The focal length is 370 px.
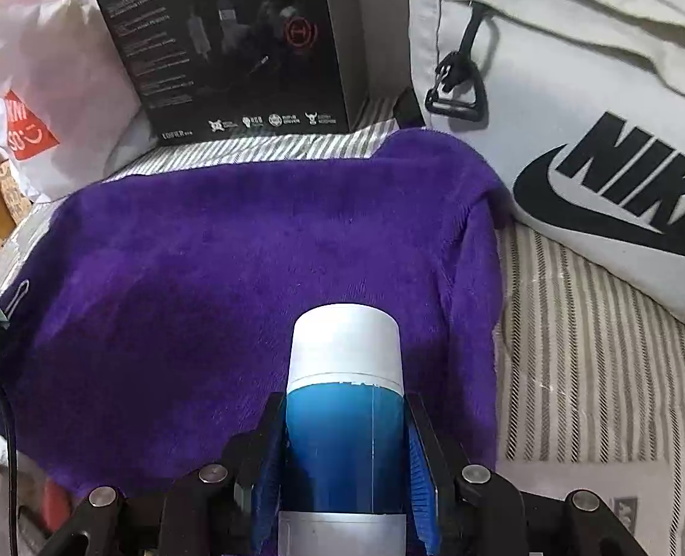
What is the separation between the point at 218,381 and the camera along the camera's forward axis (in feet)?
0.56

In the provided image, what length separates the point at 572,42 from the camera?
0.12 meters

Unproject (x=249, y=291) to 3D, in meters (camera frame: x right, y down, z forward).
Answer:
(-0.052, 0.007, 0.204)

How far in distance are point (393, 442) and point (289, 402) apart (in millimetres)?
31

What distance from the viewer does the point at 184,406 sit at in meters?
0.17

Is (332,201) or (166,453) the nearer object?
(166,453)

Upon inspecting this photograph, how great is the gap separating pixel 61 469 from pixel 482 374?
22.2 centimetres

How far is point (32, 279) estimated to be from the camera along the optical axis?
0.22 metres

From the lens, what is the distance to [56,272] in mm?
243

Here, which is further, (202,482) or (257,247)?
(257,247)

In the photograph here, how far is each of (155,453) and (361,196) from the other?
17.9cm

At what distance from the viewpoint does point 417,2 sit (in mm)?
170

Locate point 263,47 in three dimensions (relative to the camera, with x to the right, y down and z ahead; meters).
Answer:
(-0.062, -0.184, 0.250)

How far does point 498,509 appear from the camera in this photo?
0.06m

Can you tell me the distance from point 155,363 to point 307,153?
7.95 inches

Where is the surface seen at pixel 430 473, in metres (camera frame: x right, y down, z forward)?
(0.019, 0.043, 0.072)

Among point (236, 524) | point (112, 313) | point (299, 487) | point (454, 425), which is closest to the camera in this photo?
point (236, 524)

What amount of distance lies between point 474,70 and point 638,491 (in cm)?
21.2

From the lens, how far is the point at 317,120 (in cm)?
30.1

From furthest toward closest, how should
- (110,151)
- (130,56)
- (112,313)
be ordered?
(110,151) > (130,56) > (112,313)

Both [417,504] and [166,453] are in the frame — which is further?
[166,453]

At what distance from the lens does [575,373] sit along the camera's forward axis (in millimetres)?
150

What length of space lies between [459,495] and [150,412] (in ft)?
0.53
